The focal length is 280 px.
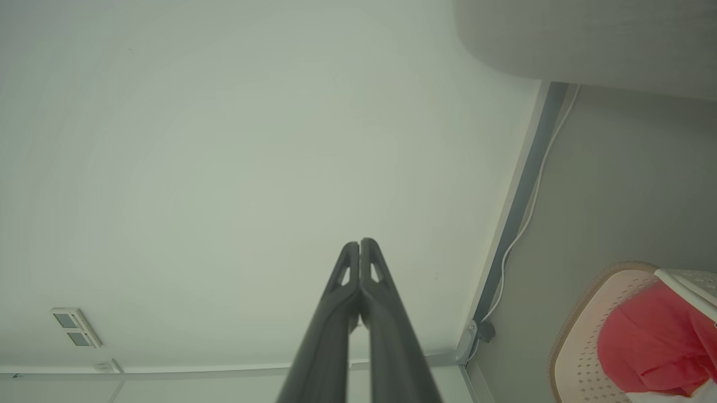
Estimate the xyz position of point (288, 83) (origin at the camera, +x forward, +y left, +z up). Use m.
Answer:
(0.549, 0.139, 0.281)

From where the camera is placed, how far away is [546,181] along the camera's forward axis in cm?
66.5

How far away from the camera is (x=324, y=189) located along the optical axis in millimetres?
672

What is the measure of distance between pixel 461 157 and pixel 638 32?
52.1 cm

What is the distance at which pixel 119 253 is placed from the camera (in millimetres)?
704

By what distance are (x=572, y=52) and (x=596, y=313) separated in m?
0.38

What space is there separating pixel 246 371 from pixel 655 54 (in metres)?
1.19

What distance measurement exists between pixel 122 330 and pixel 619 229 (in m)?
1.30

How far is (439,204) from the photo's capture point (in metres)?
0.72

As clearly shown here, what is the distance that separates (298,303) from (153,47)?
701 mm

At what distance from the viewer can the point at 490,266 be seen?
83.0cm

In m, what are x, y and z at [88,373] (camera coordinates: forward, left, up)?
(0.928, 0.950, -0.529)

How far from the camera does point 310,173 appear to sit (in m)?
0.65

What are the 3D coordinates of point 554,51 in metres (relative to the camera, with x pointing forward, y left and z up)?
(0.230, -0.169, 0.148)

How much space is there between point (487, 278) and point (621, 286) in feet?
1.64

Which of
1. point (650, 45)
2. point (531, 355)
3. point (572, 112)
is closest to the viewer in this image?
point (650, 45)

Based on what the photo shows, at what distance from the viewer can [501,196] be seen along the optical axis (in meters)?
0.73

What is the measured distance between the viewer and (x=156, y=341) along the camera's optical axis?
87.7cm

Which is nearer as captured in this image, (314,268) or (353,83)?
(353,83)

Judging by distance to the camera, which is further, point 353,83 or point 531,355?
point 531,355

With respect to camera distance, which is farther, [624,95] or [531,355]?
[531,355]

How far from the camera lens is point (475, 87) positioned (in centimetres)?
58.6

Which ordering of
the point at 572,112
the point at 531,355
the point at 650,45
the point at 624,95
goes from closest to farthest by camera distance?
the point at 650,45, the point at 624,95, the point at 572,112, the point at 531,355
